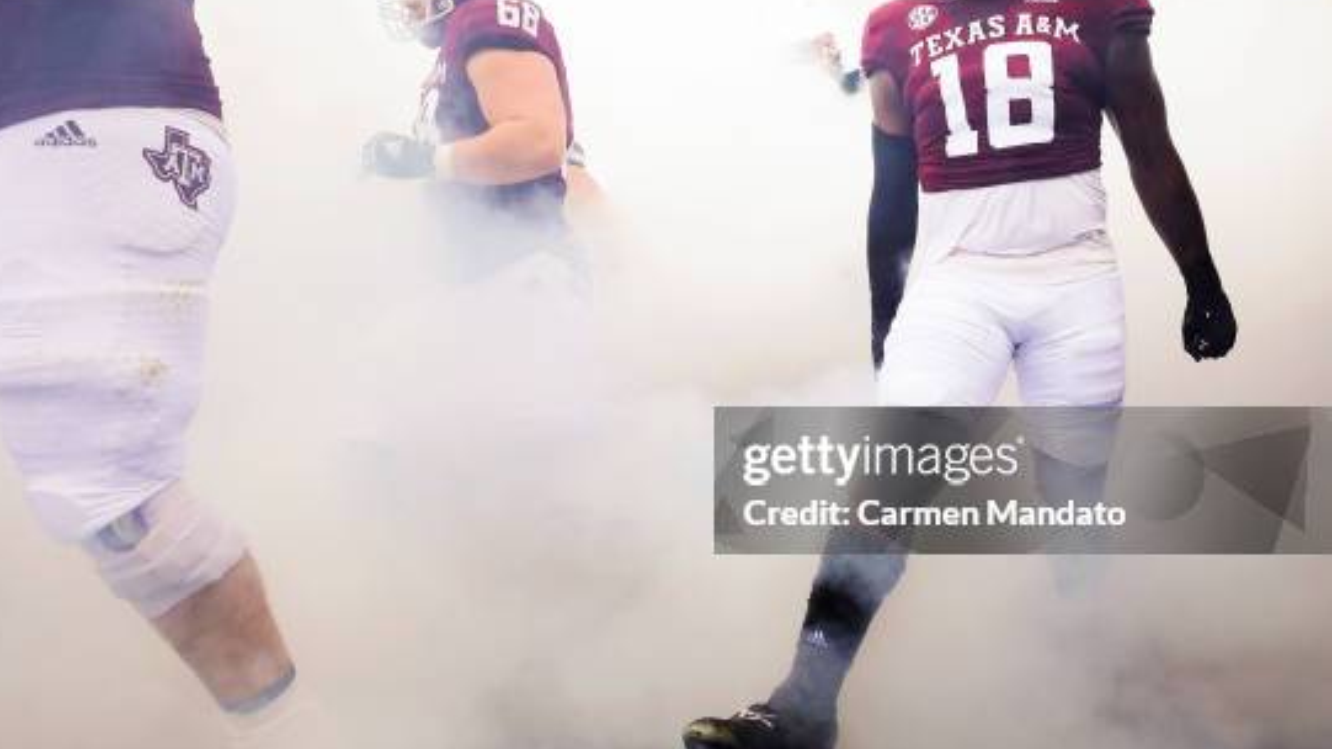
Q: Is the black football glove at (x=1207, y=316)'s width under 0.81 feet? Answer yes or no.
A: Yes
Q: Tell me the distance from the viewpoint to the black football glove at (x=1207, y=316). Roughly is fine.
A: It's about 10 feet away.
